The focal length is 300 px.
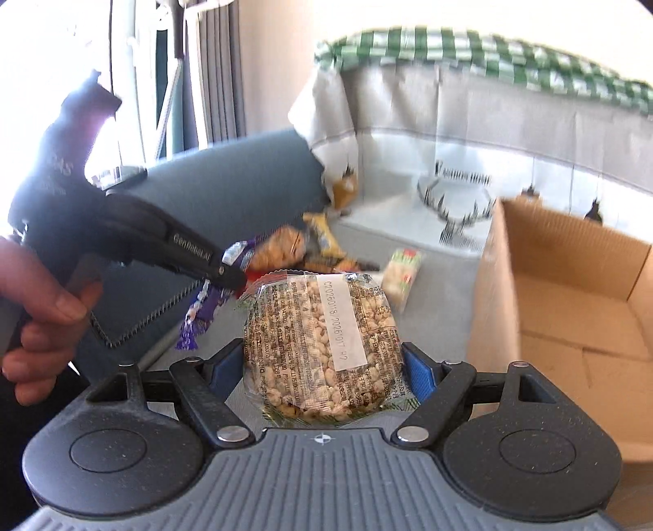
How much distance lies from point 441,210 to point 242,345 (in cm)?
58.1

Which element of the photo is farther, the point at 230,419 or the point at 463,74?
the point at 463,74

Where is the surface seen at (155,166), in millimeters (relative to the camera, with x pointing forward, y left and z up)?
(338, 219, 141)

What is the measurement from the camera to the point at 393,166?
609 millimetres

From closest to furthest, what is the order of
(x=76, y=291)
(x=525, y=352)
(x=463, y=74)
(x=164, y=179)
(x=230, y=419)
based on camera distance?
1. (x=230, y=419)
2. (x=76, y=291)
3. (x=525, y=352)
4. (x=164, y=179)
5. (x=463, y=74)

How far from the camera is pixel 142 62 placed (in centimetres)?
68.7

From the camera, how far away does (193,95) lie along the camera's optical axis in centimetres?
67.6

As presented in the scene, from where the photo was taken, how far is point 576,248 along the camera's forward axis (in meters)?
0.313

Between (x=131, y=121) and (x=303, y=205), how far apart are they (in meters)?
0.804

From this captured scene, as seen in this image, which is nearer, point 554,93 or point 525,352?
point 525,352

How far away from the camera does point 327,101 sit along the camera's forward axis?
579 mm

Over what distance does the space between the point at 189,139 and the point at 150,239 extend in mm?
794

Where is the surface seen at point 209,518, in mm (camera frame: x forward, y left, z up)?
(33, 18, -38)

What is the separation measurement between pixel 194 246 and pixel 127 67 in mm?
1055

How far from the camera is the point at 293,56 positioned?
2.576 feet

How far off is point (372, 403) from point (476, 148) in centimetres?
61.1

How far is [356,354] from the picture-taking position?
121mm

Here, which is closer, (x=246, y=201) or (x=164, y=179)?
(x=164, y=179)

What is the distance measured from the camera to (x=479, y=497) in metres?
0.036

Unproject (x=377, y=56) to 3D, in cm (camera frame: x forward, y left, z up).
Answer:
(52.6, -11.6, 46.6)

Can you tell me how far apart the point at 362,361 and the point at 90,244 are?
0.147 m

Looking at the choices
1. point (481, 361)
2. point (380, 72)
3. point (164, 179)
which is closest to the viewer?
point (481, 361)

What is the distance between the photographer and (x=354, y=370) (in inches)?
4.62
